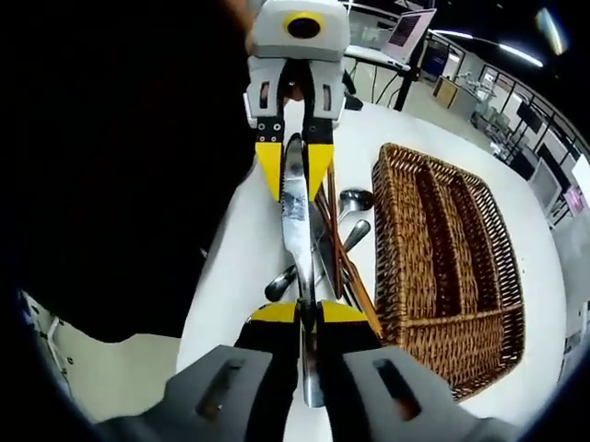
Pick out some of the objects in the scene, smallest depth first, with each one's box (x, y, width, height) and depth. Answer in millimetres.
wooden chopstick: [315, 186, 68, 152], 168 mm
metal spoon: [265, 219, 106, 83], 186 mm
wooden chopstick: [327, 161, 15, 138], 236 mm
metal spoon: [338, 189, 36, 34], 250 mm

